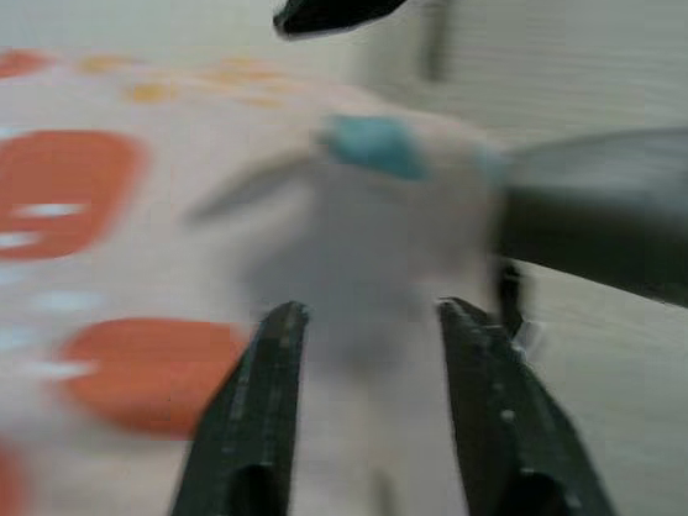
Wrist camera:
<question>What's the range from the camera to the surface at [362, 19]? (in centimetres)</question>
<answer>14.6</answer>
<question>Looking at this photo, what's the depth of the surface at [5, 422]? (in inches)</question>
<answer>4.9</answer>
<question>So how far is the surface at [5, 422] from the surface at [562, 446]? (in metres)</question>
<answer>0.131</answer>
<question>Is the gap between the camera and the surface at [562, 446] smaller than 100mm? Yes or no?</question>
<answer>Yes.</answer>
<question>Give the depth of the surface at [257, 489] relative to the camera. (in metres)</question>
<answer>0.069</answer>
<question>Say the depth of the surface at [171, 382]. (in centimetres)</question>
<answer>13.5</answer>
